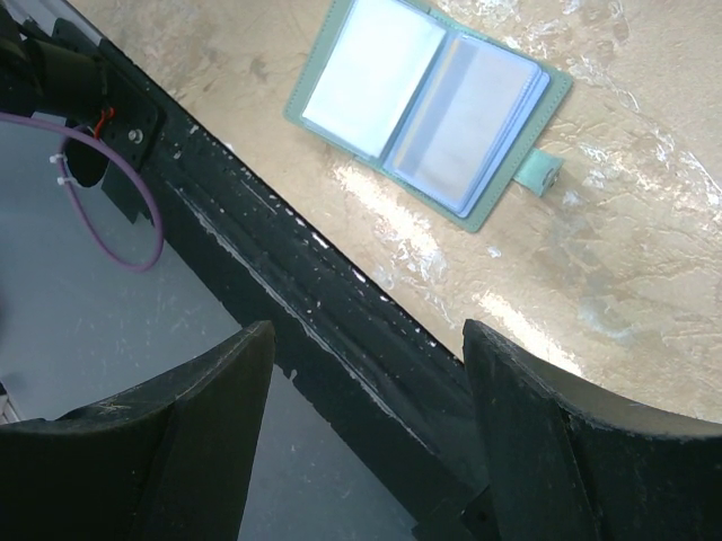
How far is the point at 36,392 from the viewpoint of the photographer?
1.891 ft

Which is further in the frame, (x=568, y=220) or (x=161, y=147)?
(x=161, y=147)

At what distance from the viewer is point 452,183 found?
27.8 cm

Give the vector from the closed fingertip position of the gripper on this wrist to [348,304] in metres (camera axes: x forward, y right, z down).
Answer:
(0.183, -0.015, 0.003)

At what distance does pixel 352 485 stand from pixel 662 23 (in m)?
0.354

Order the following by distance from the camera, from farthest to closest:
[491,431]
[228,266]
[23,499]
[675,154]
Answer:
[228,266] > [675,154] > [491,431] > [23,499]

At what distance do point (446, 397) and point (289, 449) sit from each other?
0.151 meters

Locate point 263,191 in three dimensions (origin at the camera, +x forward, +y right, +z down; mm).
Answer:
(362, -87, -70)

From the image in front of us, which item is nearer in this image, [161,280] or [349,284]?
[349,284]

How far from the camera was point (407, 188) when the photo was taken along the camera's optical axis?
30.2cm

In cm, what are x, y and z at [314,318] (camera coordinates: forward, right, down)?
(34.8, -4.4, 3.2)

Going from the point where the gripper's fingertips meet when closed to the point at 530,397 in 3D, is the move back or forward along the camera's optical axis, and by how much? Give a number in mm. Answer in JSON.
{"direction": "back", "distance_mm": 62}

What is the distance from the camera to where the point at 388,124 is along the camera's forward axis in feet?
0.950

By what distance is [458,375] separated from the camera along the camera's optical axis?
0.972ft

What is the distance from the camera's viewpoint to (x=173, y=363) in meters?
0.431

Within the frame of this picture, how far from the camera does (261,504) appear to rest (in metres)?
0.393

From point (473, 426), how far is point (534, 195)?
0.154 meters

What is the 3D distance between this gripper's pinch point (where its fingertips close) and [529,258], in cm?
15.8

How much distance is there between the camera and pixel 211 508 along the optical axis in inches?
3.72

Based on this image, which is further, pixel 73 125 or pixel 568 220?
pixel 73 125

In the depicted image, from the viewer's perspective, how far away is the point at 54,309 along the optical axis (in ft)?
1.748

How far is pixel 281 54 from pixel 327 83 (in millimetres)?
83

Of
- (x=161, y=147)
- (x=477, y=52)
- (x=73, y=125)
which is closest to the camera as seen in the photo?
(x=477, y=52)

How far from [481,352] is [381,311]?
0.636 ft

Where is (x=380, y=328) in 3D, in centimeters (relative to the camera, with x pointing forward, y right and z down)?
(32.1, 0.8, 3.7)

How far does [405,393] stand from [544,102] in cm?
20.8

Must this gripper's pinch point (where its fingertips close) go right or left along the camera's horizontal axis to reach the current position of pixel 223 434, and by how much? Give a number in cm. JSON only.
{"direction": "left", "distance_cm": 3.2}
